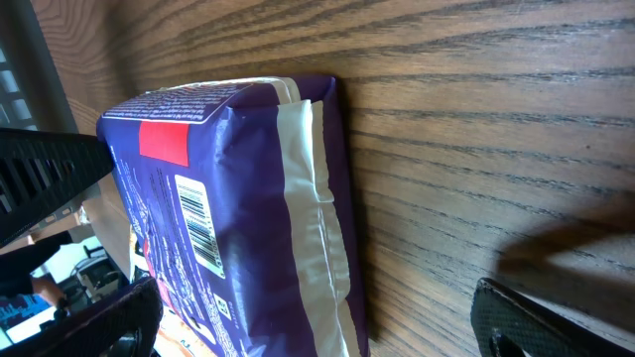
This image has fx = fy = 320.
Q1. Measure the sideways offset of the package @ 228,150 from the jaws. [mm] Leave out the unit. Count right as positive.
A1. -23

Q2. Tell me the along-axis distance from the gripper's tips to the barcode @ 190,188. [mm] Leave out the unit.
A2. 17

Q3. Determine whether the gripper is lined up with the barcode @ 190,188 to a tolerance of 20 mm.
A3. no

Q4. Is the gripper going to be short of the package @ 228,150 even after moving 20 mm in the direction it points?
A4. no

Q5. Does the robot need to move its hand up or down, as its camera sees things, to point at the package @ 228,150?
A5. up

